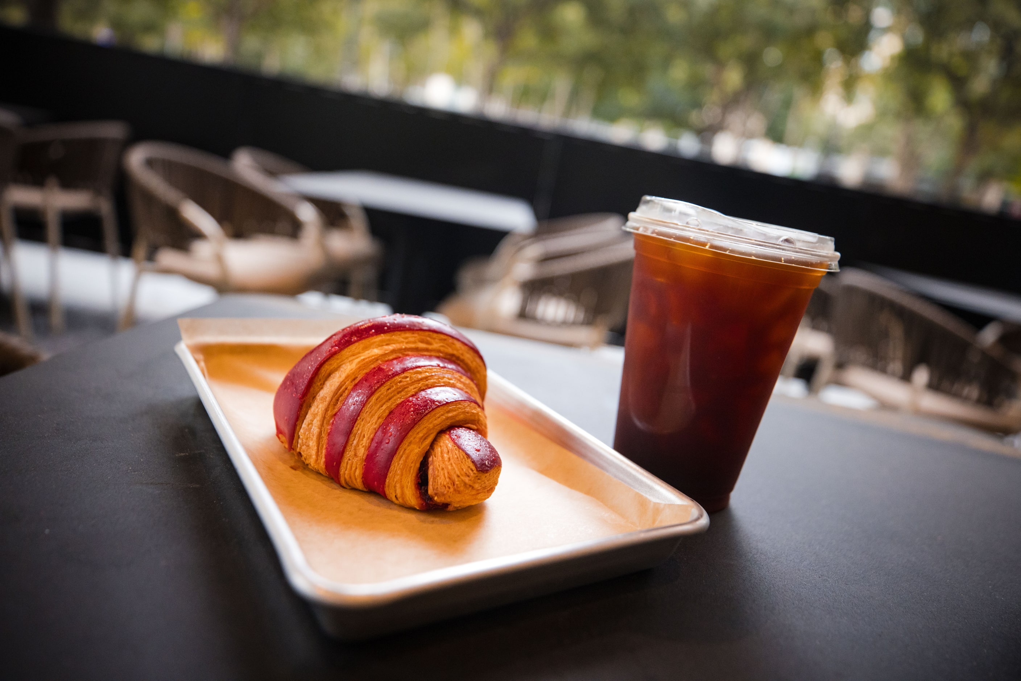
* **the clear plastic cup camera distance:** 17.1 in.
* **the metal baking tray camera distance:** 12.8 in.
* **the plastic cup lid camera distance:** 16.7 in.
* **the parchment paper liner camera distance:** 14.9 in.
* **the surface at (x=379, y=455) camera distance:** 15.5 in.
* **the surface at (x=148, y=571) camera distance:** 13.2 in.
